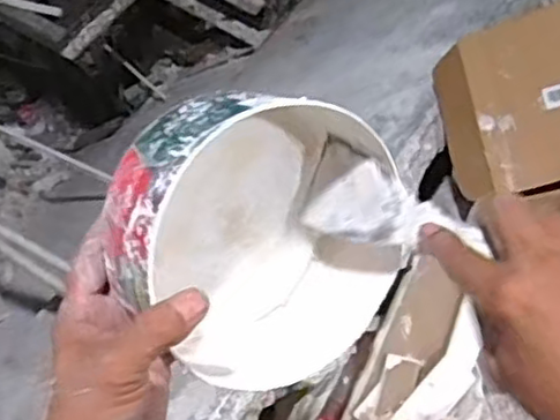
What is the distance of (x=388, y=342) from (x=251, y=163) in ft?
2.232

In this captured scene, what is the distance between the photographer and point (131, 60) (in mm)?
2390

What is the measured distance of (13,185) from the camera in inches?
96.30

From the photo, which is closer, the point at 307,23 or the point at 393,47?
the point at 393,47

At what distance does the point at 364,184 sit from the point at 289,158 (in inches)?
2.32

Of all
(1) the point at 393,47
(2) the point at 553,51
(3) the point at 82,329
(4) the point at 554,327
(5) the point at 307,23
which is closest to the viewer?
(4) the point at 554,327

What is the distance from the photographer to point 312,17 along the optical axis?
1.816m

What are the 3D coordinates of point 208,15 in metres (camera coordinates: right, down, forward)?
(-0.192, -0.521, 2.086)

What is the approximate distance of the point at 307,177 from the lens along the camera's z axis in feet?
1.737

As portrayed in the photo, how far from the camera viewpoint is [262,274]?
53.6cm

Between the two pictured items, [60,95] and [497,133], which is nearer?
[497,133]

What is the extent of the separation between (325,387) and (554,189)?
39.9 cm

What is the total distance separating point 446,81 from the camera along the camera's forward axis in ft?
3.709

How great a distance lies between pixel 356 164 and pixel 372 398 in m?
0.701

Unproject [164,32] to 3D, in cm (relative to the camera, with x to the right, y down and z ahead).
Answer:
(-35.1, -53.9, 237.0)

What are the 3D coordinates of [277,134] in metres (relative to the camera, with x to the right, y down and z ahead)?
(-0.002, -0.050, 0.514)

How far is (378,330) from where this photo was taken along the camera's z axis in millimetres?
1127

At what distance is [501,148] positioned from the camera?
1.053 metres

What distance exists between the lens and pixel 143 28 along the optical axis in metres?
2.369

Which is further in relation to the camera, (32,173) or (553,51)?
(32,173)

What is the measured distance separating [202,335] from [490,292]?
214 mm

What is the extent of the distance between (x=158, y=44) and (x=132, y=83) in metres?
0.146

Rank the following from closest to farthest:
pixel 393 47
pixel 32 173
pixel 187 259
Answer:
pixel 187 259 < pixel 393 47 < pixel 32 173
